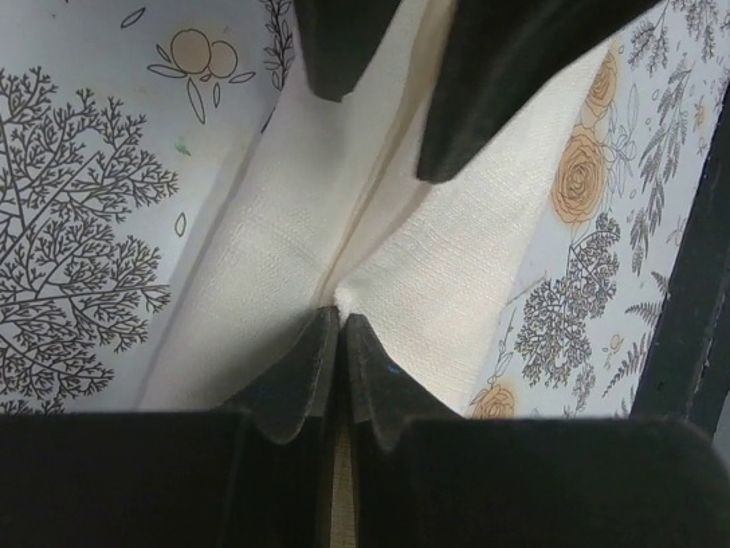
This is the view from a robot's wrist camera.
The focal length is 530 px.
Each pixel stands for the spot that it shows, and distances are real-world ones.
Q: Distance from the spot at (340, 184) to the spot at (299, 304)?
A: Just about 0.034 m.
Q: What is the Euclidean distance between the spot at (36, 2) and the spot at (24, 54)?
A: Straight line: 0.011 m.
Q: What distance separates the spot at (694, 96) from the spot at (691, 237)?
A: The distance is about 0.075 m.
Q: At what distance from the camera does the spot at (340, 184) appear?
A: Maybe 0.144 m.
